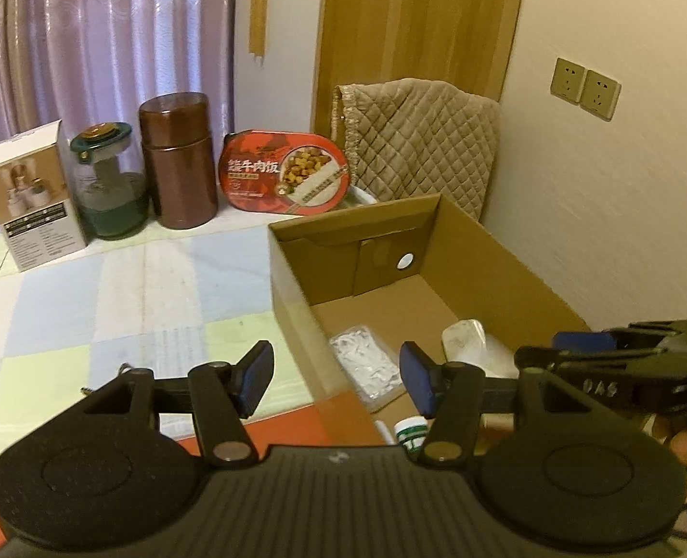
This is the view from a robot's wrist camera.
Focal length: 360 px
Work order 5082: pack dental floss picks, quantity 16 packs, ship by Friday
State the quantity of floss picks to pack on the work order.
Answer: 16 packs
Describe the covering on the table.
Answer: The table has a checked cloth in pale blue, white and yellow-green.
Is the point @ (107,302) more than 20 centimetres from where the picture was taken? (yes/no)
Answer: Yes
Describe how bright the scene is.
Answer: moderately lit, indoors
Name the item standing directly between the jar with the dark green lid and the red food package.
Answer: a brown cylindrical container
